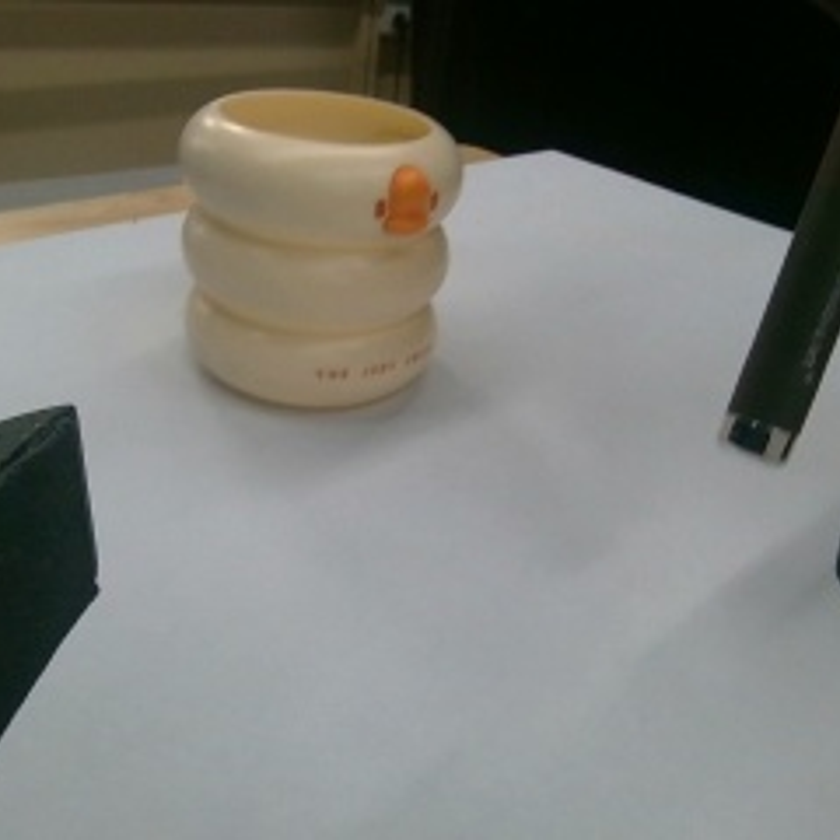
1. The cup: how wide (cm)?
9.5
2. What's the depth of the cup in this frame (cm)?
23.6
